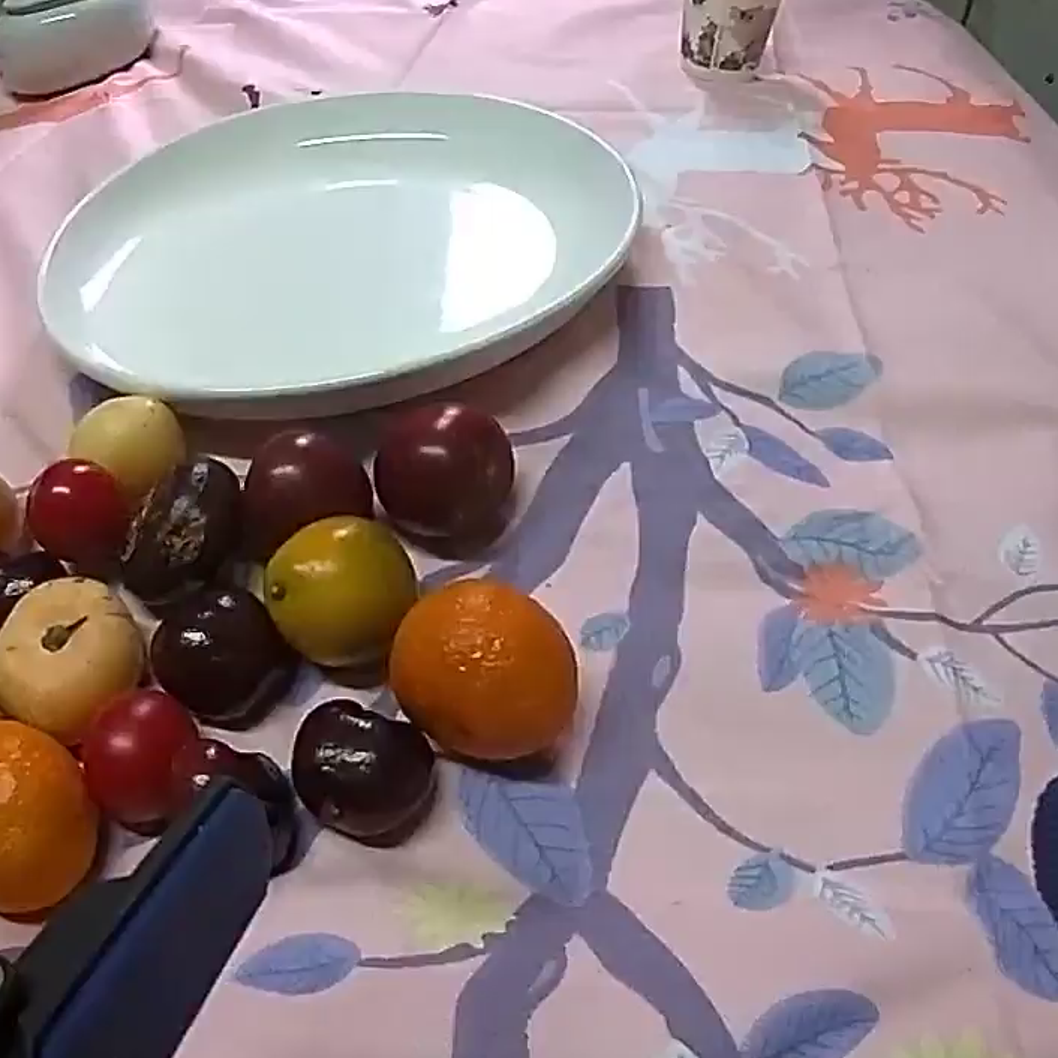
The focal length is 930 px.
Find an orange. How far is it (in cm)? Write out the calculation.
Location: (486, 673)
Edges: (417, 603), (555, 741)
Size in pixels = √((555 − 417)² + (741 − 603)²) = 195 px
Actual size ≈ 4.5 cm
Distance from the camera = focal length × actual size ÷ size in pixels = 930 × 4.5 ÷ 195 = 21.5 cm
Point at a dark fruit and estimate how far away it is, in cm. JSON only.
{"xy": [361, 768], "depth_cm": 19.6}
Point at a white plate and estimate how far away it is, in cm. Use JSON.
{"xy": [336, 254], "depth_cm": 37.3}
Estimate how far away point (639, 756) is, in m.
0.226
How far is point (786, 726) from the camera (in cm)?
23.2
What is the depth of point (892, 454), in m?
0.310
